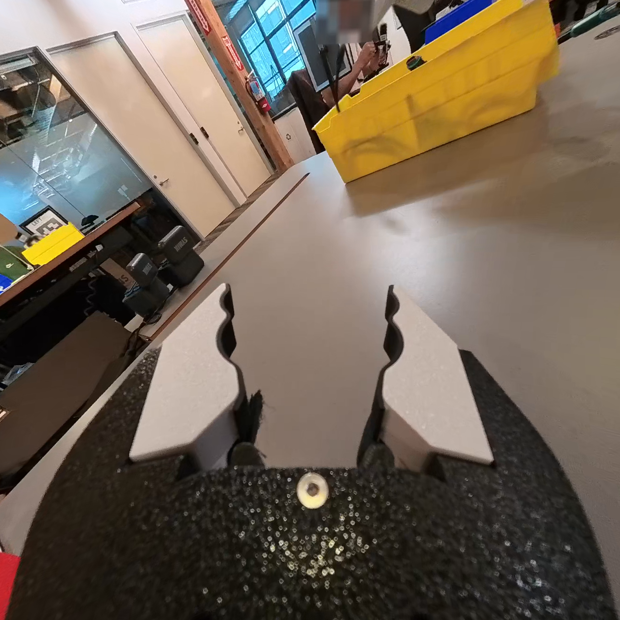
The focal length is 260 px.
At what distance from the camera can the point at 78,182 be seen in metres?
2.99

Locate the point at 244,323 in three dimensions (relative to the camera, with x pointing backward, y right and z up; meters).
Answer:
(-0.305, -0.077, -0.016)

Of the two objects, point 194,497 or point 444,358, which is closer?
point 194,497

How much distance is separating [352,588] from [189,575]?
2.5 cm

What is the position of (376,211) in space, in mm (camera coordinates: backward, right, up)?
(-339, 87, 128)

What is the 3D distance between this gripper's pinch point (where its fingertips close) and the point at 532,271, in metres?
0.15

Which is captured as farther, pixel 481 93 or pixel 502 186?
pixel 481 93

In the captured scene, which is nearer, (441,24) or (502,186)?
(502,186)

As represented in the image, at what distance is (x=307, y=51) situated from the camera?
1.55 metres

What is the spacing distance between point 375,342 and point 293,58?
597.7 cm

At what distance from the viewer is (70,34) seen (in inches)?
112.70

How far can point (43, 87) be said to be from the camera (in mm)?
2766

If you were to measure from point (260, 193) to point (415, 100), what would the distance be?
179.96 inches

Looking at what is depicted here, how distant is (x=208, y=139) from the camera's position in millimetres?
4107

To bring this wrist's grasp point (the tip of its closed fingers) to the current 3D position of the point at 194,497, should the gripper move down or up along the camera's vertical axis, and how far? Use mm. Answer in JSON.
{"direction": "down", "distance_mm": 50}

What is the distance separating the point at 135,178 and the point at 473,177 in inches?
168.96

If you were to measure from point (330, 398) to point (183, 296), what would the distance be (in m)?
0.40

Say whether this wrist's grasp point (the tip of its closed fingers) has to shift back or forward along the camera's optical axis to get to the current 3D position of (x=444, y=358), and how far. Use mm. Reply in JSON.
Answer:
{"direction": "back", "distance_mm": 67}

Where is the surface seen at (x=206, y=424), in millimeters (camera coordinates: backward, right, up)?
(-65, -26, -29)

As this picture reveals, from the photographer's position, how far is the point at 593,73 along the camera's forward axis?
0.32m

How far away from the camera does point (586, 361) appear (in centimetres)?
12.5

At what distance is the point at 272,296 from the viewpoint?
31.9 centimetres

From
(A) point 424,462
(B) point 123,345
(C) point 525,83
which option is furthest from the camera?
(B) point 123,345

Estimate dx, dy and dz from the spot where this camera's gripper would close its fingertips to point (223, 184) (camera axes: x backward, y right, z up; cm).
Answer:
(-417.0, -144.1, 207.5)

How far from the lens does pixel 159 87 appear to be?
3.54 m

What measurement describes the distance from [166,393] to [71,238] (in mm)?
2048

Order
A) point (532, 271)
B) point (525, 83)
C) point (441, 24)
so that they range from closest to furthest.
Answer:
point (532, 271), point (525, 83), point (441, 24)
